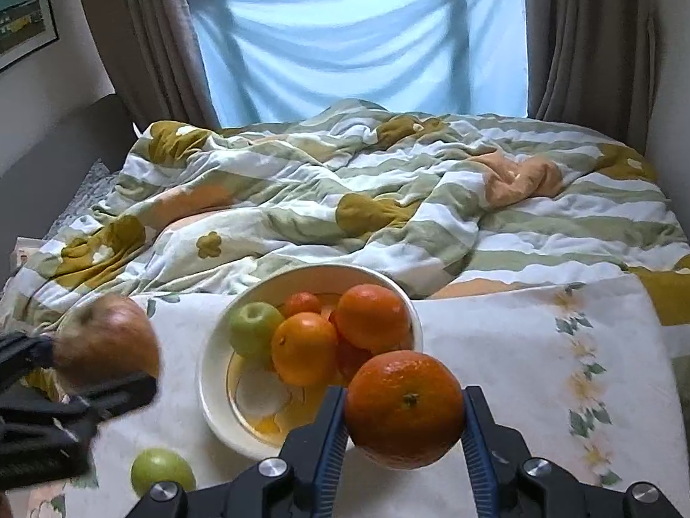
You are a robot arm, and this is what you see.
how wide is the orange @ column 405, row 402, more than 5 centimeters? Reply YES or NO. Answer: NO
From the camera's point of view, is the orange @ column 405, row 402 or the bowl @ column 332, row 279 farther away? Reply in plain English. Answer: In this photo, of the bowl @ column 332, row 279 and the orange @ column 405, row 402, the more distant one is the bowl.
